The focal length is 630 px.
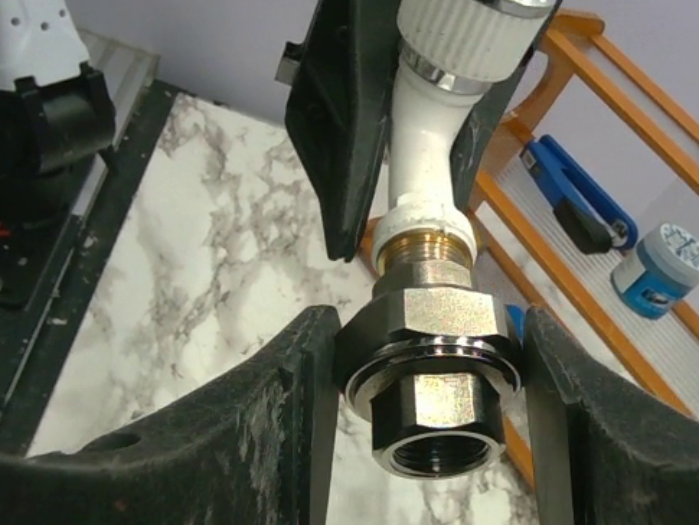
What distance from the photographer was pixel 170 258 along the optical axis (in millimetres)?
600

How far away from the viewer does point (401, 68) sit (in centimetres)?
17.7

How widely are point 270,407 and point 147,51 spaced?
77.0 centimetres

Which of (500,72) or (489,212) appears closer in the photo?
(500,72)

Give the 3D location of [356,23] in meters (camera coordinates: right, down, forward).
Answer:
(0.002, -0.070, 0.183)

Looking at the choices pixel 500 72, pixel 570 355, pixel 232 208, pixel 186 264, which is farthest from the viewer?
pixel 232 208

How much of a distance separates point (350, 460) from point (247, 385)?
0.45m

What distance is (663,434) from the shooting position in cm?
6.9

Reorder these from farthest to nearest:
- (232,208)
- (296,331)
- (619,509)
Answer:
(232,208) > (296,331) > (619,509)

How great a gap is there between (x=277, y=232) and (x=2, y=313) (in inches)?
9.82

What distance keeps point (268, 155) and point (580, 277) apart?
1.265 feet

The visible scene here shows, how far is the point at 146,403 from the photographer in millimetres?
503

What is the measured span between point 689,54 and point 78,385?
777 mm

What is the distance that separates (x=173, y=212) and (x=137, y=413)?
21.4 cm

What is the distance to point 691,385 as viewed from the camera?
20.43 inches

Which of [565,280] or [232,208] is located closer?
[565,280]

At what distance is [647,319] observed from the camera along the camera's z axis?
549 millimetres

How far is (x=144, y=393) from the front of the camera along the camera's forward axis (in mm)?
508

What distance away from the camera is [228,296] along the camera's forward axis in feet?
1.95

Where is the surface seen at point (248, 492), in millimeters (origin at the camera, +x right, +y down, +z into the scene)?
(-12, 29, 84)

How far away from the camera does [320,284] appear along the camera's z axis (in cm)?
64.2

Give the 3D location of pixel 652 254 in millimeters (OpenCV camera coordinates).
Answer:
(269, -7, 521)

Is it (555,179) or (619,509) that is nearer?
(619,509)
